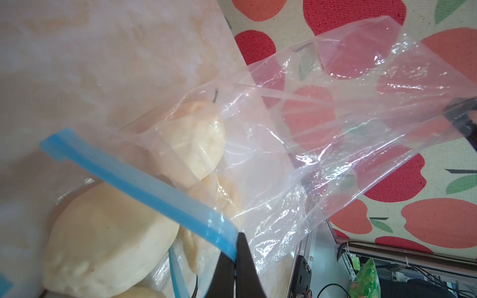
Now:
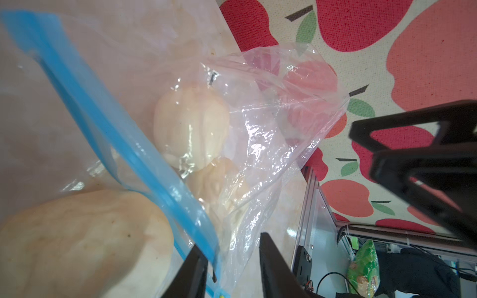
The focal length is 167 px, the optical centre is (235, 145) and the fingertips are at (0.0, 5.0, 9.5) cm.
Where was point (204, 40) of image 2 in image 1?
[222, 66]
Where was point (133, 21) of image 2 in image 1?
[172, 52]
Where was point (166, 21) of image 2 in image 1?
[194, 50]
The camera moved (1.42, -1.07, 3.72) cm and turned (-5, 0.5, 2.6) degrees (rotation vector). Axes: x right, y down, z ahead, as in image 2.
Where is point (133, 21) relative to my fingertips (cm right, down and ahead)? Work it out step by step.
Same point in image 1: (172, 52)
Lens distortion: small
With the camera's turn undone = (172, 52) rotated by (5, -0.5, -2.6) degrees = (162, 35)
Shift in x = 162 - 133 = 29 px
Pixels from centre = 162 - 235 = -73 px
Depth = (focal length × move right - pixels from centre × move ahead) / shift = (167 × 1.42 - (-73) × 3.72) / 29 = (237.14 - (-271.56)) / 29 = 508.7 / 29 = 17.5 cm
Right of the camera ≈ -10.6 cm
Down from the camera ≈ -12.2 cm
From the fingertips = (right, down, depth) - fingertips = (-10.6, -12.2, 17.5) - (0.0, 5.0, 9.5) = (-10.6, -17.2, 8.0) cm
Between the fingers? no
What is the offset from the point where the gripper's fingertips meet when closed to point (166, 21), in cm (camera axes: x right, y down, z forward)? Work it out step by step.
Same point in image 1: (194, 50)
Lens distortion: small, but non-square pixels can throw off triangulation
Estimated depth ≈ 20.3 cm
Right of the camera ≈ -8.4 cm
Down from the camera ≈ -14.2 cm
From the fingertips = (right, down, depth) - fingertips = (-8.4, -14.2, 20.3) - (0.0, 5.0, 9.5) = (-8.4, -19.2, 10.8) cm
Between the fingers? no
